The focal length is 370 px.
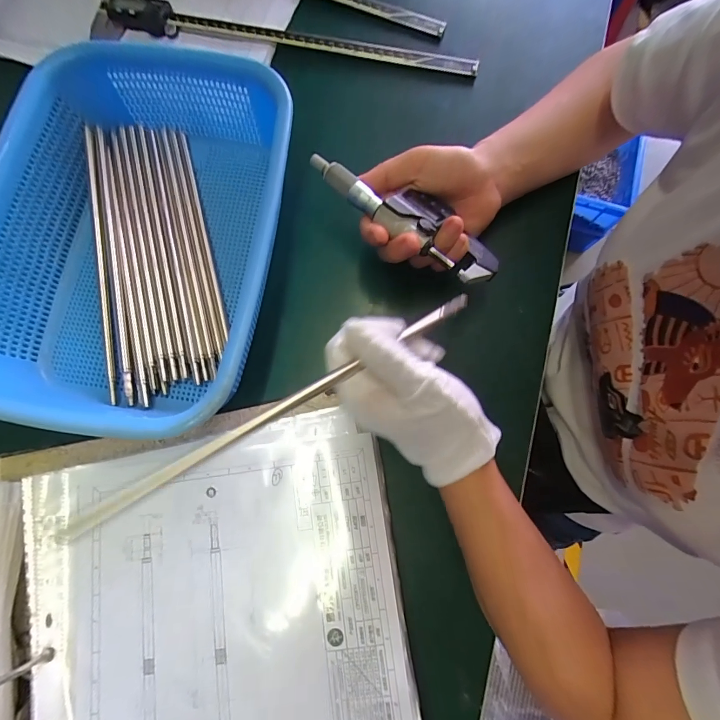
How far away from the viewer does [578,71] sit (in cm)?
31.0

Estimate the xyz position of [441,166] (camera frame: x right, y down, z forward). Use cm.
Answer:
(6.1, -14.4, 27.9)

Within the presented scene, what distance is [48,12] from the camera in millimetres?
391

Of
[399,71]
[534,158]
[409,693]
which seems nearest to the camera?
[409,693]

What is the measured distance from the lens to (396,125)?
40.1 centimetres

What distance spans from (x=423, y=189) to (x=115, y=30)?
36.7cm

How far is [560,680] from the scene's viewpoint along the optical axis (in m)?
0.218

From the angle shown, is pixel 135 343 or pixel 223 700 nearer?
pixel 223 700

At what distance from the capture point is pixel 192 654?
9.76 inches

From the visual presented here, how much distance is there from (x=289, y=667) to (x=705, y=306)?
340 millimetres

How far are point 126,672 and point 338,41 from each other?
0.547 m

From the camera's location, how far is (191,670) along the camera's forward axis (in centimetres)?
24.6

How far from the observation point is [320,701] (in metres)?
0.240

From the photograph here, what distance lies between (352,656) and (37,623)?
0.207 meters

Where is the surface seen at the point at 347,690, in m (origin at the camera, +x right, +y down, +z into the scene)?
(-0.008, 0.213, 0.240)

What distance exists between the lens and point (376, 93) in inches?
14.63

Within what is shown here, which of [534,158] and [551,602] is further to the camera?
[534,158]

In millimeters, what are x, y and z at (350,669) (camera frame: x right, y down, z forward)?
(-6, 201, 242)

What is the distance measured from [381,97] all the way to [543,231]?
20.9 cm

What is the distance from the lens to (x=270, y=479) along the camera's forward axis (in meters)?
0.268

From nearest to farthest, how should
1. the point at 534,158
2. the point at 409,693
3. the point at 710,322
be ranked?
1. the point at 710,322
2. the point at 409,693
3. the point at 534,158

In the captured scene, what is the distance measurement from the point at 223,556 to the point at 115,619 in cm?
8.0

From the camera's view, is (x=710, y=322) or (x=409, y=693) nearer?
(x=710, y=322)
